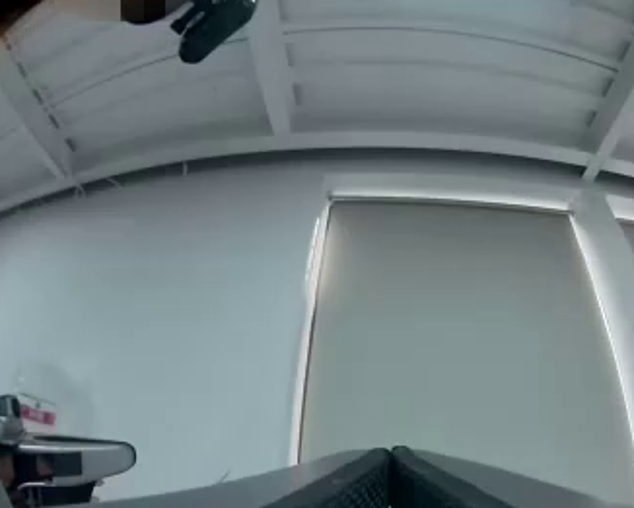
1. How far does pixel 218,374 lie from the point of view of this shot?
about 1.2 m
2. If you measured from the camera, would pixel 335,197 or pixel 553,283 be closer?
pixel 553,283
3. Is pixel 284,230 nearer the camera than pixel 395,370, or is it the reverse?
pixel 395,370
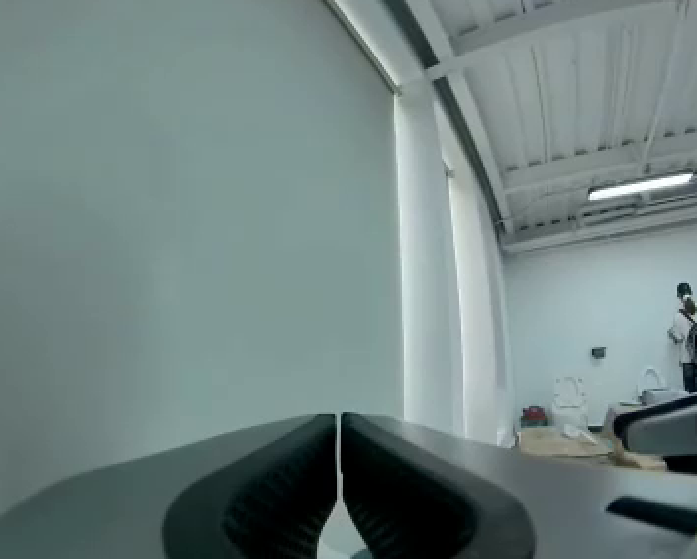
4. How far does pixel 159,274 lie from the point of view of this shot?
about 0.4 m
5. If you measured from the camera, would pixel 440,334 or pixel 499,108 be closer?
pixel 440,334
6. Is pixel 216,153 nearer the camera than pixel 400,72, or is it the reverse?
pixel 216,153
